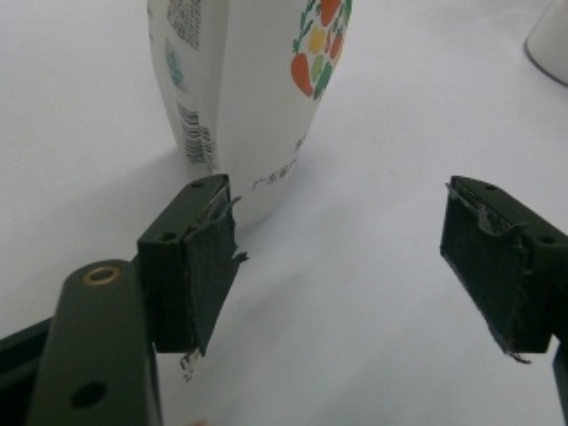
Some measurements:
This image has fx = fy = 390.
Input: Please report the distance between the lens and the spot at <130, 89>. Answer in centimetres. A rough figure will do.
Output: 19 centimetres
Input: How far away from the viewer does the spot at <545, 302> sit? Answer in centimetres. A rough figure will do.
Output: 7 centimetres
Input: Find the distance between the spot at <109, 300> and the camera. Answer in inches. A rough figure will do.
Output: 3 inches
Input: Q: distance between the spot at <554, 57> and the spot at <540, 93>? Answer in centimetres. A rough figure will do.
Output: 3 centimetres
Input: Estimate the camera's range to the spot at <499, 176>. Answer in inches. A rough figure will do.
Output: 8 inches
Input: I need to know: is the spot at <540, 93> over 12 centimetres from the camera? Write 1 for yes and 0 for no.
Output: 1
